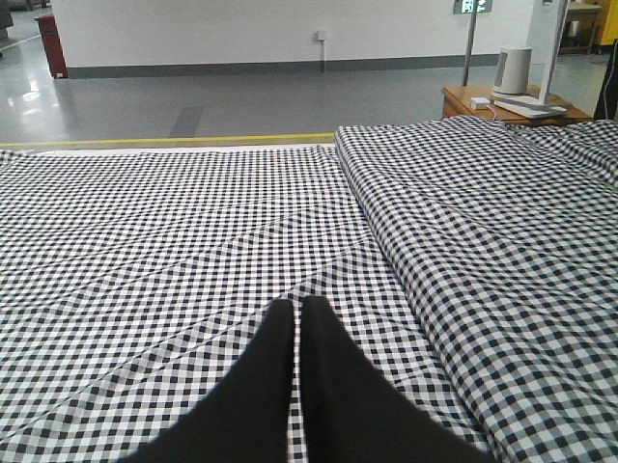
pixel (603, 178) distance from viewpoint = 113cm
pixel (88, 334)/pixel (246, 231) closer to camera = pixel (88, 334)
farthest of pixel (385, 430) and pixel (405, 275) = pixel (405, 275)
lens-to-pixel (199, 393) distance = 66cm
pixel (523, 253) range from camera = 78cm
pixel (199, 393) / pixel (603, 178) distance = 103cm
